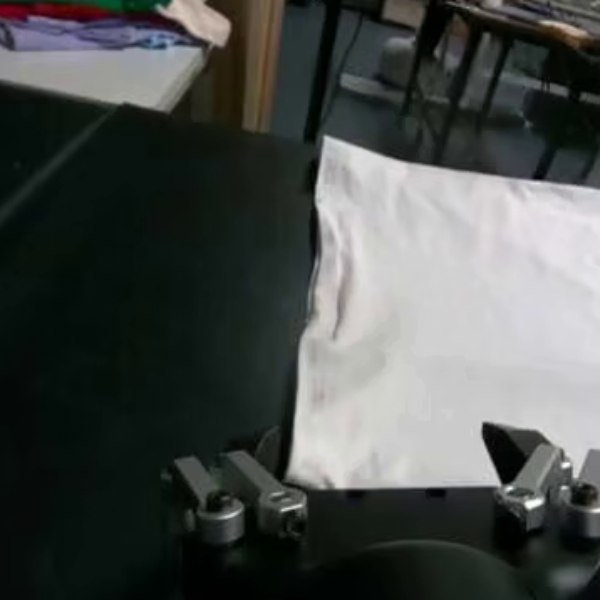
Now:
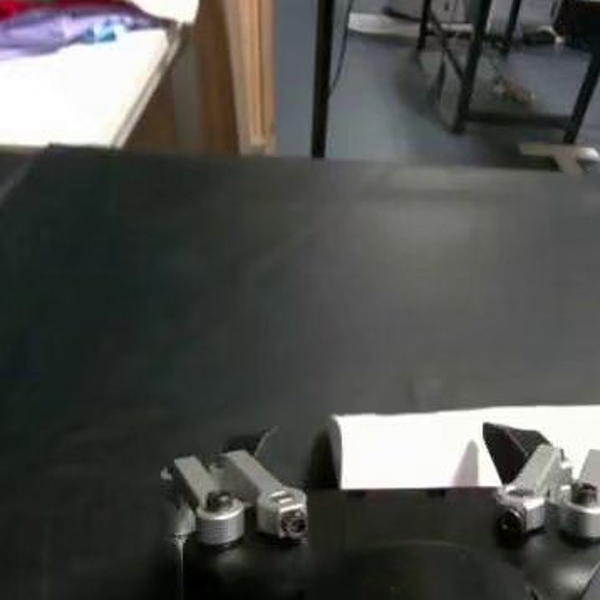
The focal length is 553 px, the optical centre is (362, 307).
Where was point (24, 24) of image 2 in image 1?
[102, 27]
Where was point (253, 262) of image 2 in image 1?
[258, 188]
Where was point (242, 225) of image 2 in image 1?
[252, 169]
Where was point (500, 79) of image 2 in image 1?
[470, 150]
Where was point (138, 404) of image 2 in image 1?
[186, 239]
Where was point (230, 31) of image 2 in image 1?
[247, 60]
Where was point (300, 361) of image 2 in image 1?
[284, 237]
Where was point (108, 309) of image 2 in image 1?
[166, 194]
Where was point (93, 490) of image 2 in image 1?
[160, 268]
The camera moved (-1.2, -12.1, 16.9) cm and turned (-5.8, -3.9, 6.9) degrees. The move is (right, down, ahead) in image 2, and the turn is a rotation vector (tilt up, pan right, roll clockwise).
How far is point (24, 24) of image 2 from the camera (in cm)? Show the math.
Match in image 1: (102, 27)
Lens distortion: small
Without the rotation = (102, 27) rotated by (5.8, 3.9, -6.9) degrees = (98, -4)
Disparity in x = 98 - 24 = 74 px
Pixels from centre = 98 - 362 = -264 px
Depth = (focal length × move right - pixels from centre × move ahead) / disparity = (553 × (-1.2) - (-264) × 16.9) / 74 = (-663.6 - (-4461.6)) / 74 = 3798 / 74 = 51.3 cm
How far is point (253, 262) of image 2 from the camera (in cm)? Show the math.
Match in image 1: (258, 188)
Lens distortion: small
Without the rotation = (258, 188) rotated by (5.8, 3.9, -6.9) degrees = (277, 141)
Disparity in y = 141 - 262 = -121 px
Pixels from centre = 141 - 307 = -166 px
Depth = (focal length × move down - pixels from centre × move ahead) / disparity = (553 × (-12.1) - (-166) × 16.9) / (-121) = (-6691.3 - (-2805.4)) / (-121) = -3885.9 / (-121) = 32.1 cm
